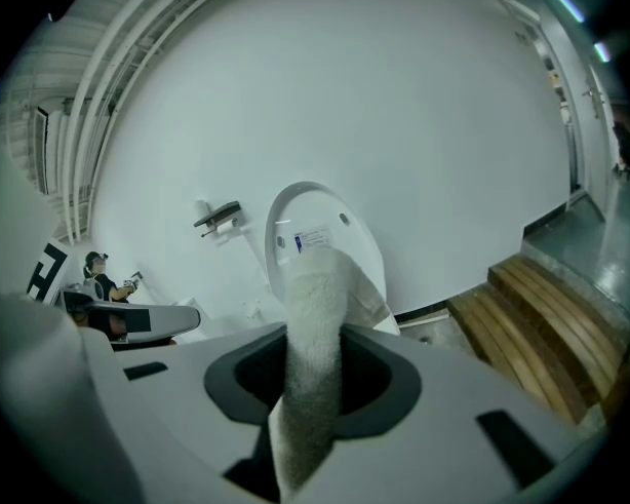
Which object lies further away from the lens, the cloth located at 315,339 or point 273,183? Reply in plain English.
Point 273,183 sits farther back.
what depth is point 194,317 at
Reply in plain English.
Depth: 0.12 metres.
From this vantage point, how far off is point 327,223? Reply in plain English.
Its depth is about 0.57 metres.
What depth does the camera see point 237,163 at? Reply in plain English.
Around 0.65 metres.
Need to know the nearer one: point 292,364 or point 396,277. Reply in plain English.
Going with point 292,364.
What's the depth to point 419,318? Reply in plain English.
Close to 0.88 metres.
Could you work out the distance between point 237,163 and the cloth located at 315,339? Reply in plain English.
Around 0.85 metres, point to point.
